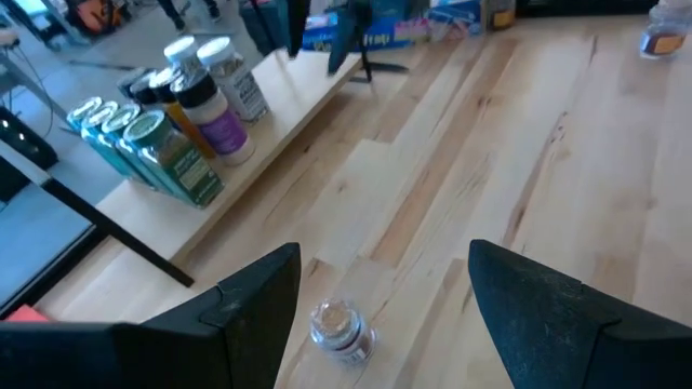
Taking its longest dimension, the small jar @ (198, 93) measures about 11 centimetres.
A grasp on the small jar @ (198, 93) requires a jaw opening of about 4 centimetres.
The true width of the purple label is 4 centimetres.
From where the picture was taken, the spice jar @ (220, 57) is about 41 centimetres away.
